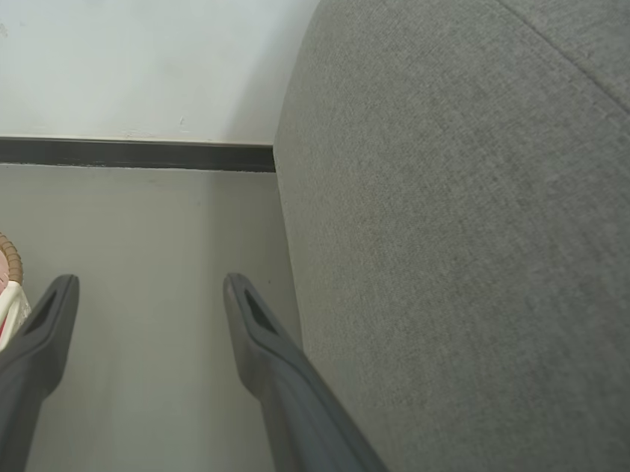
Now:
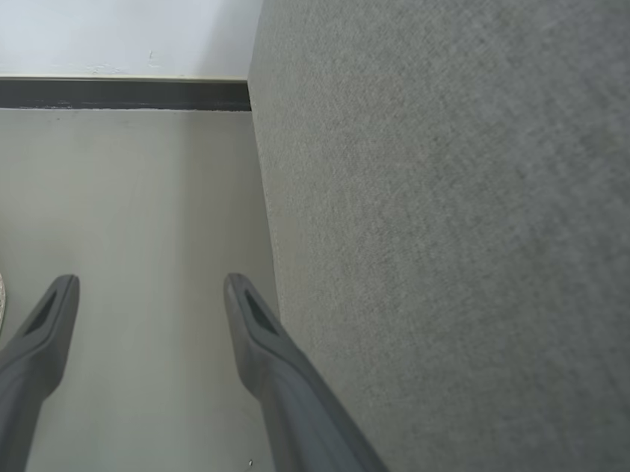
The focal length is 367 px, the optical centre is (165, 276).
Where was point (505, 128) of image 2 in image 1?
[520, 261]
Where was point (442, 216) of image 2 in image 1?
[466, 328]
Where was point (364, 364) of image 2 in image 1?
[395, 450]
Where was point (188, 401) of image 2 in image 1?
[214, 460]
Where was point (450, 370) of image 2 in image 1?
[475, 471]
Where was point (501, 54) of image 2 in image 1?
[516, 195]
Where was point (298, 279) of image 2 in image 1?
[327, 353]
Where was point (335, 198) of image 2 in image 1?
[364, 285]
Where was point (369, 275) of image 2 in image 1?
[398, 366]
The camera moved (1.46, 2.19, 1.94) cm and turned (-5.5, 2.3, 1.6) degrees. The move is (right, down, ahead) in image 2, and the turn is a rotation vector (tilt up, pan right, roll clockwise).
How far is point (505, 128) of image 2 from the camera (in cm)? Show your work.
Same point in image 1: (520, 261)
Lens distortion: too large to triangulate
Depth ≈ 9.6 cm
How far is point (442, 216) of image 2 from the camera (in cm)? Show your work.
Same point in image 1: (466, 328)
Lens distortion: too large to triangulate
Depth ≈ 11.3 cm
